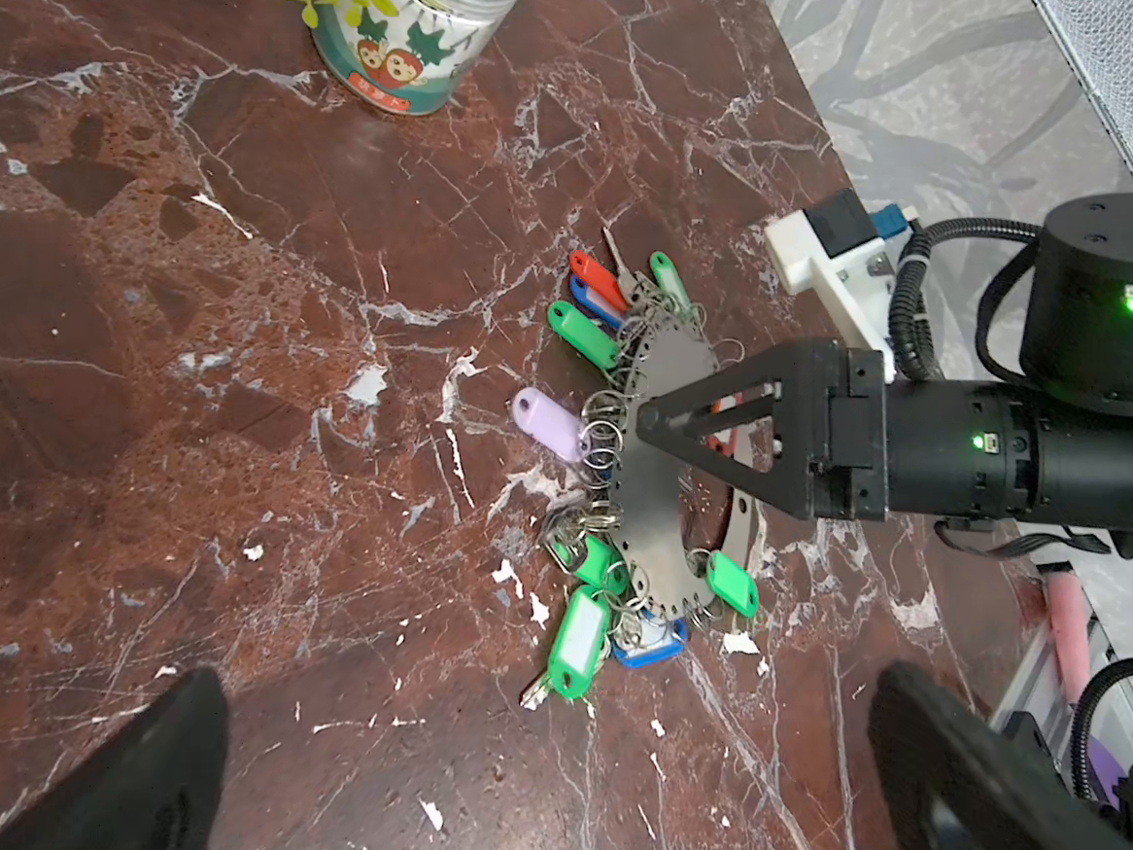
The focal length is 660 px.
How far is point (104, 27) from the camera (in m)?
0.279
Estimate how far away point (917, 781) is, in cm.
8.3
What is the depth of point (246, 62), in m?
0.312
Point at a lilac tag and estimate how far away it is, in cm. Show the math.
Pixel: (544, 418)
Edge pixels: (514, 397), (579, 446)
Span in the image = √((579 − 514)² + (446 − 397)²) = 81 px
Physical span ≈ 4.3 cm
Depth = focal length × physical span / span in the image = 660 × 4.3 / 81 = 35.0 cm
